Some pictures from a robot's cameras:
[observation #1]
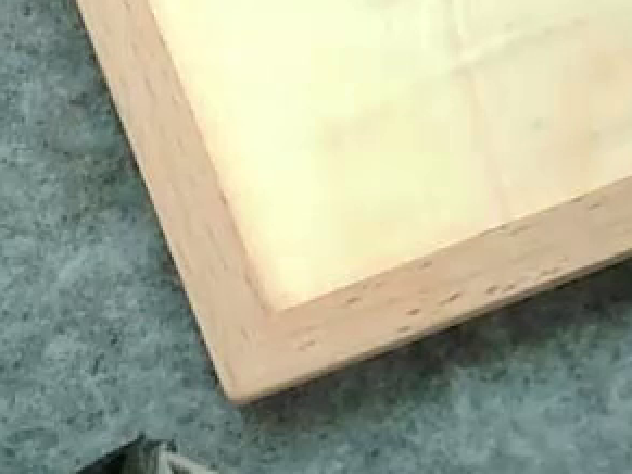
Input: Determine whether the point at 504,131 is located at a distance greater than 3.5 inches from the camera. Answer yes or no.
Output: Yes.
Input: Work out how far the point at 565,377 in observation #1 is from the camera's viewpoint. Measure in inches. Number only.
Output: 5.3
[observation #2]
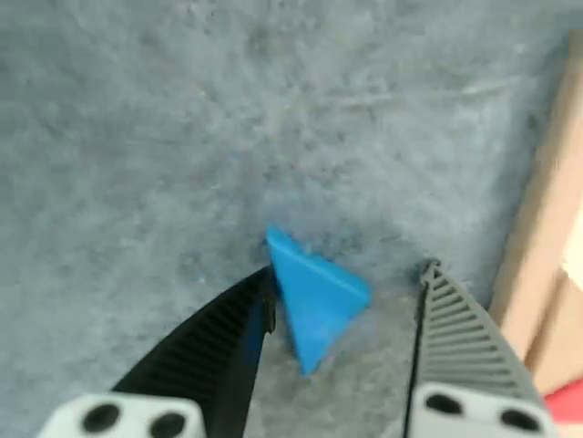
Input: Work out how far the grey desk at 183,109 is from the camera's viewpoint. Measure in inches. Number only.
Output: 4.0
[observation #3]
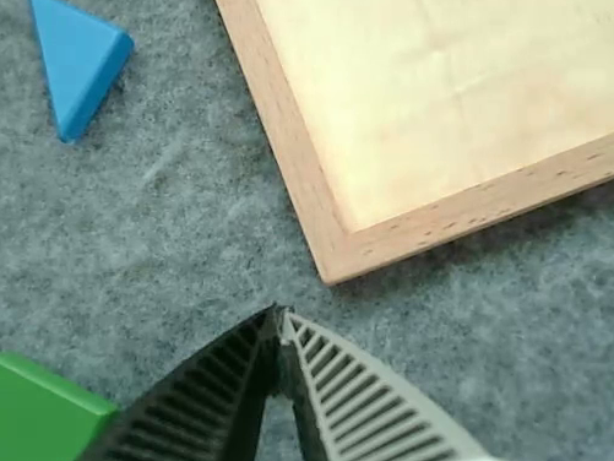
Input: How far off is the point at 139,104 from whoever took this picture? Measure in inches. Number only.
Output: 6.1
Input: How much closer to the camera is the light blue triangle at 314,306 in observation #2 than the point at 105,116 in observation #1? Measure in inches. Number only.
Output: 1.2
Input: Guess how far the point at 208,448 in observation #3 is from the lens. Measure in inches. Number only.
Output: 3.4
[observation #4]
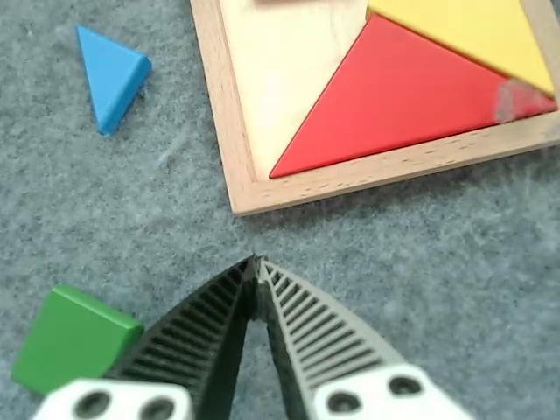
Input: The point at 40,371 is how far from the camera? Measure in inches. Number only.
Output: 5.2
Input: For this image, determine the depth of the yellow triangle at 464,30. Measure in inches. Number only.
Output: 5.2
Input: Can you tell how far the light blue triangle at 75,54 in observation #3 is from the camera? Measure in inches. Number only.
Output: 6.0
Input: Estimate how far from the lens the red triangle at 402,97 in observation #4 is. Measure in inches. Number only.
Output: 5.2
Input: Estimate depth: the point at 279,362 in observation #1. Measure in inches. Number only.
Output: 5.2
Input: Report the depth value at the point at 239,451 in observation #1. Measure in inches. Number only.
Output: 5.3
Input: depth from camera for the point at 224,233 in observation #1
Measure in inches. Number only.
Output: 5.4
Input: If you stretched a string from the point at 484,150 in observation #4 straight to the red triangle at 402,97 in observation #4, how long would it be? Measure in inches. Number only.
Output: 1.2
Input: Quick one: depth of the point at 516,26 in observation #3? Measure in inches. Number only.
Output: 5.5
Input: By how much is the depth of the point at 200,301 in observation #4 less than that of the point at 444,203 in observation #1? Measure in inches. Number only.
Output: 1.4
